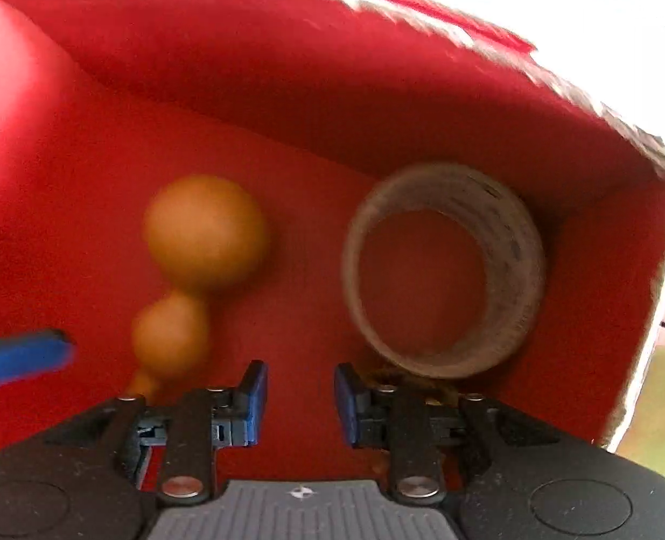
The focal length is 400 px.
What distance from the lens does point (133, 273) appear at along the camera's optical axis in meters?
0.173

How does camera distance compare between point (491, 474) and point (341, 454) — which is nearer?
point (491, 474)

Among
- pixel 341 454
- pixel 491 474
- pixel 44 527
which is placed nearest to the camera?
pixel 44 527

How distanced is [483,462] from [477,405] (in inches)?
0.78

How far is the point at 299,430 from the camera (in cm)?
16.5

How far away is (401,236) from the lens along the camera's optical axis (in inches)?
6.45

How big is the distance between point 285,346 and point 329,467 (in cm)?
5.9

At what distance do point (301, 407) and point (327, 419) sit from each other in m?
0.012

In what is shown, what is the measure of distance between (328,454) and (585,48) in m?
0.271

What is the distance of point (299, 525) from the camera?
48mm

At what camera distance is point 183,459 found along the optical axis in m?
0.060

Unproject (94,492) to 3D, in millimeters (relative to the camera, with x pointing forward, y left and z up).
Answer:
(47, 36, -35)

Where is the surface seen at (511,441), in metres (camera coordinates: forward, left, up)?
(0.072, -0.038, -0.035)

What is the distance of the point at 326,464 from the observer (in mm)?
163

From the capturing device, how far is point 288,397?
6.57 inches

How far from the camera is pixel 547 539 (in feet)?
0.134

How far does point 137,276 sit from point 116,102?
0.096 m

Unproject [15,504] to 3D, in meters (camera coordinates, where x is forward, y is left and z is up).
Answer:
(0.039, 0.048, -0.037)

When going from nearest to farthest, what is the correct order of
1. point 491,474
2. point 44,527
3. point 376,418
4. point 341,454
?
1. point 44,527
2. point 491,474
3. point 376,418
4. point 341,454

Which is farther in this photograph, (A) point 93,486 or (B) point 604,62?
(B) point 604,62

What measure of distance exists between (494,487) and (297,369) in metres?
0.121

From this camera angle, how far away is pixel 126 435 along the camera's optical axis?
65 mm
